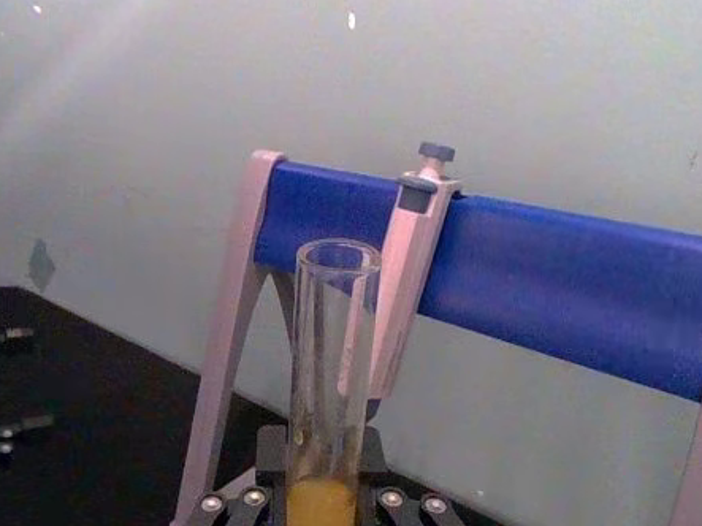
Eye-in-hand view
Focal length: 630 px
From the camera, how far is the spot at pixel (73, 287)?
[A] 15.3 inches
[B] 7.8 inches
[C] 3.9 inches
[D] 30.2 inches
[D] 30.2 inches
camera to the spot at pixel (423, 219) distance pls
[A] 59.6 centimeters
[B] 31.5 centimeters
[B] 31.5 centimeters
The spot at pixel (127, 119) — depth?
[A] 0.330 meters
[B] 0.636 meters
[B] 0.636 meters
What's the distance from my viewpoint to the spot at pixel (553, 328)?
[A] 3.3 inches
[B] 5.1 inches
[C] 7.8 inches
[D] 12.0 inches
[D] 12.0 inches
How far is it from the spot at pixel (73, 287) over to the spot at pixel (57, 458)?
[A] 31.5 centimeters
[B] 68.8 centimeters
[A] 31.5 centimeters
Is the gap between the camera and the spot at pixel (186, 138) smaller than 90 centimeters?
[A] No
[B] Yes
[B] Yes
